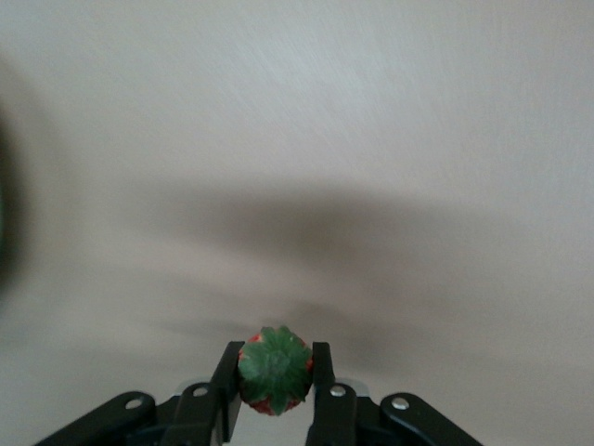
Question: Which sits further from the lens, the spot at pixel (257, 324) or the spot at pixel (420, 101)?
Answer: spot at pixel (257, 324)

